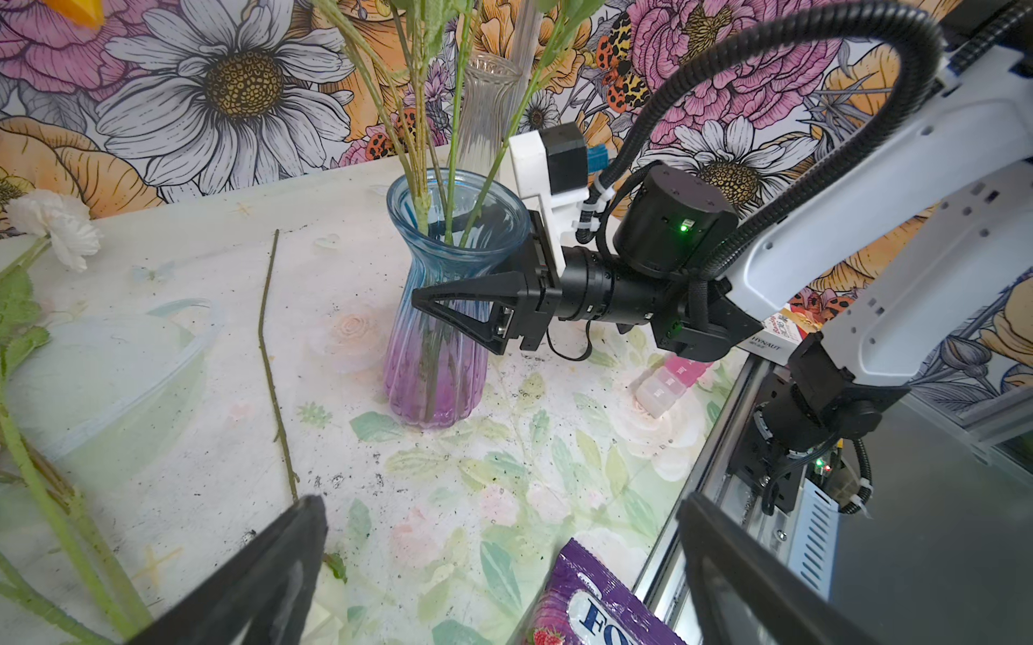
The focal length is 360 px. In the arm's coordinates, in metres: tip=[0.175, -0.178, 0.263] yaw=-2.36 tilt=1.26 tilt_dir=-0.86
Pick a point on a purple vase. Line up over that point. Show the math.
Purple vase: at (436, 366)
Where the gripper would land: (429, 640)
Gap right in the picture ~ -0.022 m
Gap up in the picture ~ 0.160 m
Picture right, in the arm's axes = (cos(yaw), sin(yaw)) = (cos(-2.36), sin(-2.36)) = (-0.710, -0.704)
Picture up, in the arm's axes = (-sin(yaw), cos(yaw)) = (0.704, -0.710)
Move = gap right * picture right + gap up * picture up = -0.022 * (-0.710, -0.704) + 0.160 * (0.704, -0.710) = (0.128, -0.098) m
New position = tip + move = (0.175, -0.178) + (0.128, -0.098) = (0.303, -0.276) m
Distance to move = sqrt(0.128**2 + (-0.098)**2) = 0.161 m
Lined up to begin with (within 0.02 m)? 0.161 >= 0.02, so no
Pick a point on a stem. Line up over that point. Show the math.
Stem: at (281, 431)
Where the gripper would land: (429, 640)
Gap right in the picture ~ -0.157 m
Gap up in the picture ~ 0.140 m
Picture right, in the arm's axes = (cos(yaw), sin(yaw)) = (cos(-2.36), sin(-2.36)) = (-0.710, -0.704)
Picture up, in the arm's axes = (-sin(yaw), cos(yaw)) = (0.704, -0.710)
Move = gap right * picture right + gap up * picture up = -0.157 * (-0.710, -0.704) + 0.140 * (0.704, -0.710) = (0.210, 0.011) m
New position = tip + move = (0.175, -0.178) + (0.210, 0.011) = (0.385, -0.167) m
Distance to move = sqrt(0.210**2 + 0.011**2) = 0.210 m
Lined up to begin with (within 0.02 m)? 0.210 >= 0.02, so no
